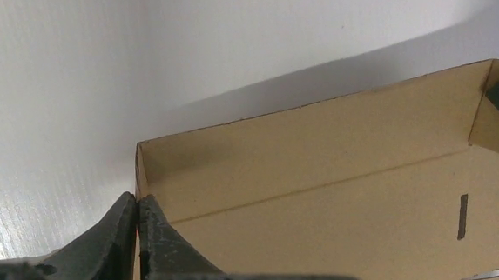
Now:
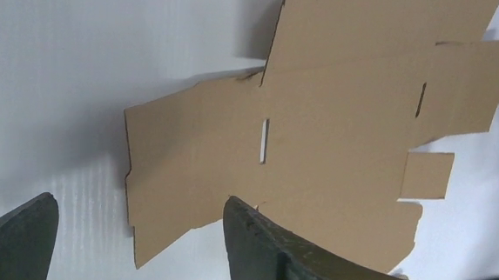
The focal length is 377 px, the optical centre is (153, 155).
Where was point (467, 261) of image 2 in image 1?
out of view
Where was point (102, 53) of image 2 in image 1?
out of view
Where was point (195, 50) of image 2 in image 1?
hidden
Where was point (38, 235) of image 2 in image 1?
on the gripper
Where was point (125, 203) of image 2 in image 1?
out of view
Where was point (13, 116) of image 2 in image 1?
out of view
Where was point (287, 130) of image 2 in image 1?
out of view
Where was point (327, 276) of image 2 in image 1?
on the gripper
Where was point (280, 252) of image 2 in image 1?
on the gripper
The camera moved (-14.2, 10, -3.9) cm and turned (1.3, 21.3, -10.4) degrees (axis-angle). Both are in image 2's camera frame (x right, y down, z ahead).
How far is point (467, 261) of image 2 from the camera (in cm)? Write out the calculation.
In image 1: out of view, so can't triangulate
Estimated depth ≈ 48.3 cm
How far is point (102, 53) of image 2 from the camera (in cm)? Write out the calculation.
In image 1: out of view, so can't triangulate
Estimated depth ≈ 16.9 cm
